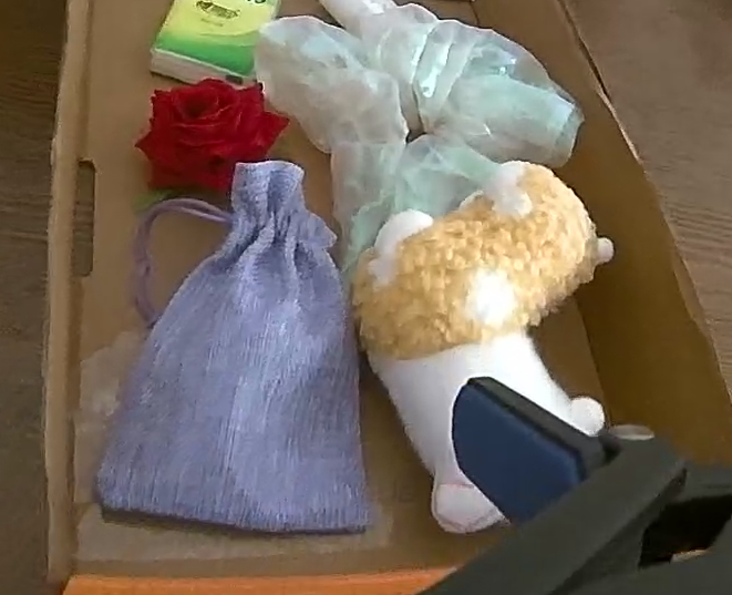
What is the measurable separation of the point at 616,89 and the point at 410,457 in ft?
0.871

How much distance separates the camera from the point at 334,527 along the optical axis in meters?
0.278

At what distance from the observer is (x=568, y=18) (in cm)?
36.8

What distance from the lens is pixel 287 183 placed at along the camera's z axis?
0.298 m

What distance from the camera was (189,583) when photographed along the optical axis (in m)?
0.196

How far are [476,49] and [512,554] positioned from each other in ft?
1.005

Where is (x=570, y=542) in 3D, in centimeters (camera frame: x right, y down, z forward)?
(2.1, 2.5, 7.9)

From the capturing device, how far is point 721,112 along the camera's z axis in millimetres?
476

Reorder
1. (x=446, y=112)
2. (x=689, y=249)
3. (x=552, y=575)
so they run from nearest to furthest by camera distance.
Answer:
(x=552, y=575), (x=446, y=112), (x=689, y=249)

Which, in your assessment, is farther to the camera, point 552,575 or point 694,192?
point 694,192

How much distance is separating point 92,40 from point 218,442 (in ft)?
0.707

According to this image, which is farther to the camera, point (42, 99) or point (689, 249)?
point (689, 249)

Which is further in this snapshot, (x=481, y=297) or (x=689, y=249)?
(x=689, y=249)

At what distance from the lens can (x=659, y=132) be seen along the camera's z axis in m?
0.448

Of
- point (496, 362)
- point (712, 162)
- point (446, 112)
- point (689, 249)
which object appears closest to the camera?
point (496, 362)

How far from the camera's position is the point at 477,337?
0.904 feet

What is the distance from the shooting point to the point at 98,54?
36.1 centimetres

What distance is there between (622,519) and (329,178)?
0.964 feet

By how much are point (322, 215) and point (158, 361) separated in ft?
0.372

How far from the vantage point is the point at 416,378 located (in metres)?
0.279

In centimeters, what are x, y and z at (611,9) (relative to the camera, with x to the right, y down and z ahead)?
(16.6, -17.8, 50.1)

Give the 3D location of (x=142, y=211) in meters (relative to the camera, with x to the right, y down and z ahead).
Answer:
(-0.090, -0.034, 0.325)
